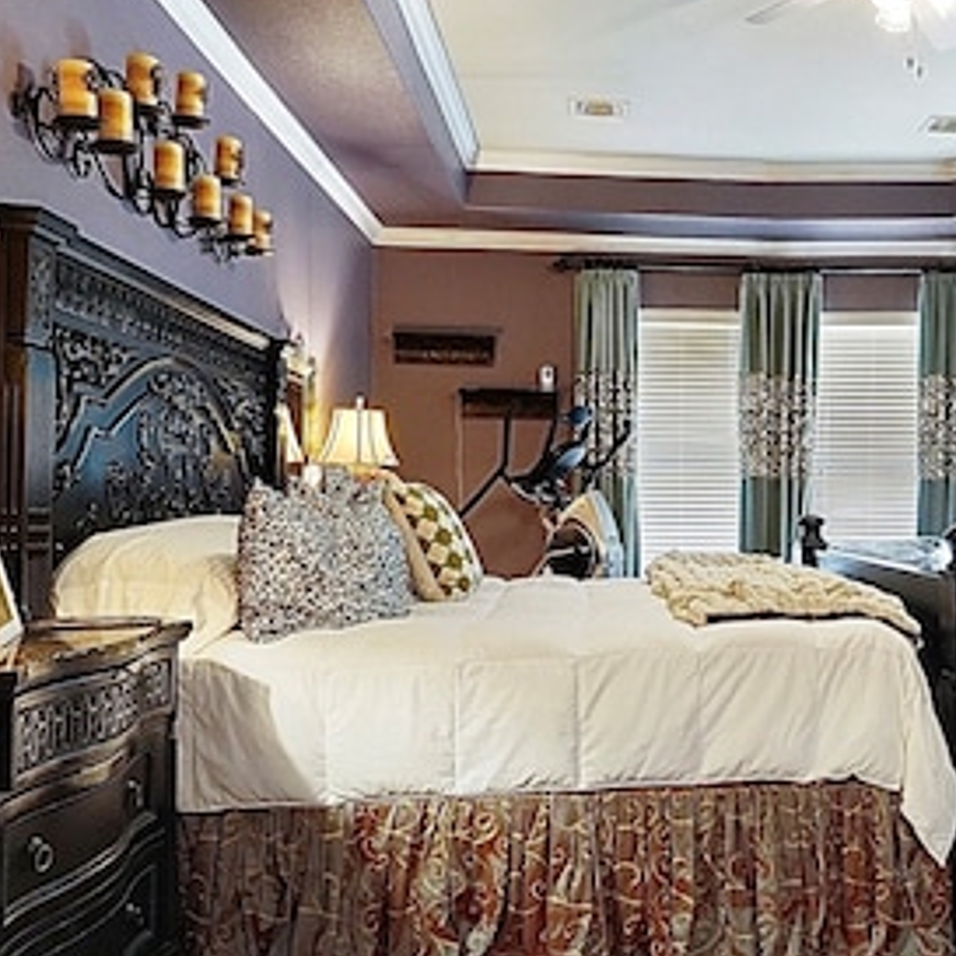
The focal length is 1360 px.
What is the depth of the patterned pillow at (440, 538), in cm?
392.4
